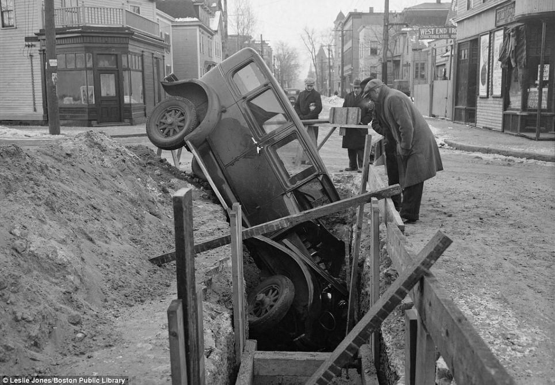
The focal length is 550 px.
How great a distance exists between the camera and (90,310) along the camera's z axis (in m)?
4.27

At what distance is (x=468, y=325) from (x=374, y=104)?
5494mm

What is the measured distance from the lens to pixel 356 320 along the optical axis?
20.6 ft

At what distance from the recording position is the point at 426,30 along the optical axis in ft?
77.1

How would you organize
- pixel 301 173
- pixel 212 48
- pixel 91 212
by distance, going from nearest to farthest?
pixel 91 212 → pixel 301 173 → pixel 212 48

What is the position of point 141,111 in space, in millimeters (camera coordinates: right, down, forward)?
(-6392, -3813, 26094)

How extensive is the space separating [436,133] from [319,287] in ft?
46.6

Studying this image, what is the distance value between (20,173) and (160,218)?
2.04m

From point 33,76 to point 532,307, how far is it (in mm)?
25095

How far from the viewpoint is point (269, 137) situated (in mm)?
7492

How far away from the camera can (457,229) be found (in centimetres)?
673

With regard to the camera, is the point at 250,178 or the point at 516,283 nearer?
the point at 516,283

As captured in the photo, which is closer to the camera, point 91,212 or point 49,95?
point 91,212

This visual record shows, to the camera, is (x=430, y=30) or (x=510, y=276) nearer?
(x=510, y=276)

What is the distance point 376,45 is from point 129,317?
2732 inches

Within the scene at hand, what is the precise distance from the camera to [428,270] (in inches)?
98.5

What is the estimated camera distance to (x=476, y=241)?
615cm

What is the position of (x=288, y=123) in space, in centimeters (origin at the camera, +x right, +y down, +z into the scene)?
(15, -94, 760)

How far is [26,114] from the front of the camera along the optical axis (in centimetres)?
2503

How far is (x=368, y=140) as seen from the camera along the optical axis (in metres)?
6.46

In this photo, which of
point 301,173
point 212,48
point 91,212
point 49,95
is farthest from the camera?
point 212,48

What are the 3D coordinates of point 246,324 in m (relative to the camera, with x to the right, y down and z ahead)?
(-0.29, 1.26, 5.27)

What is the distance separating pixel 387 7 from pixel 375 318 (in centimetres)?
2845
